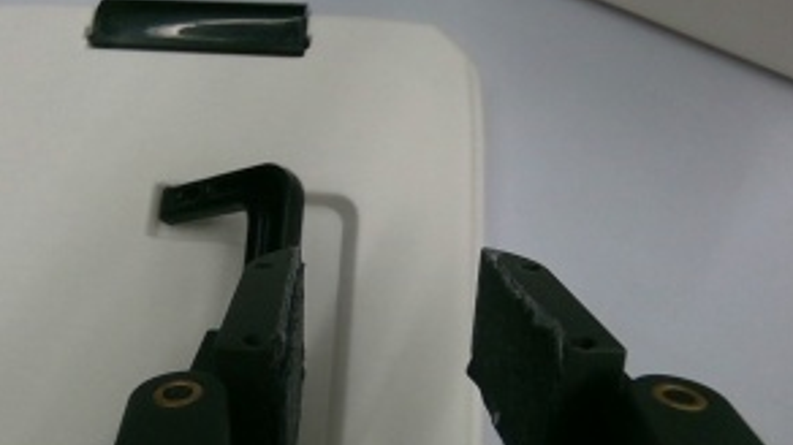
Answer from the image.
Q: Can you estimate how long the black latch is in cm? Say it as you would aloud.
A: seven centimetres
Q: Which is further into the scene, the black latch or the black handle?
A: the black latch
